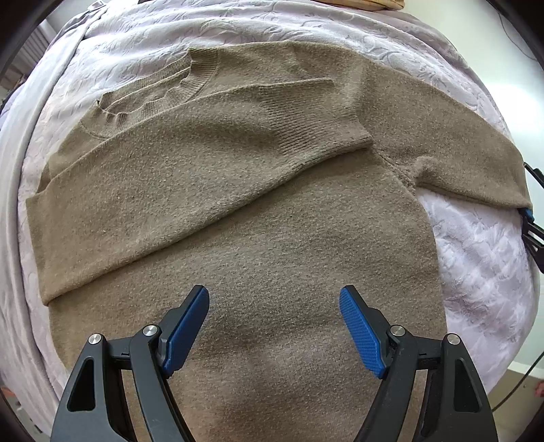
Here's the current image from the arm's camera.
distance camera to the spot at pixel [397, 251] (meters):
0.14
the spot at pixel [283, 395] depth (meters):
0.12
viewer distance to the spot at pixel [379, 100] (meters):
0.15
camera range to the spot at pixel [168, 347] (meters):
0.06
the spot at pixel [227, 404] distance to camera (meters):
0.12
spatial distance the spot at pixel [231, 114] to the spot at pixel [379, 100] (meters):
0.14
